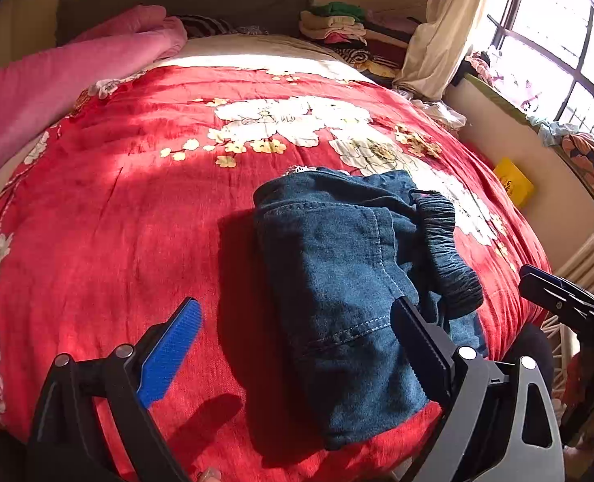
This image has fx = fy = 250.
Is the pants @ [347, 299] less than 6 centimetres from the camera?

no

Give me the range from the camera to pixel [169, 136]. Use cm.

26.7

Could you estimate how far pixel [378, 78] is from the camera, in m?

1.407

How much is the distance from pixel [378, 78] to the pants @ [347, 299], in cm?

180.5

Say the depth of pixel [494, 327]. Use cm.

20.0

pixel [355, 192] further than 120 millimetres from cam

yes

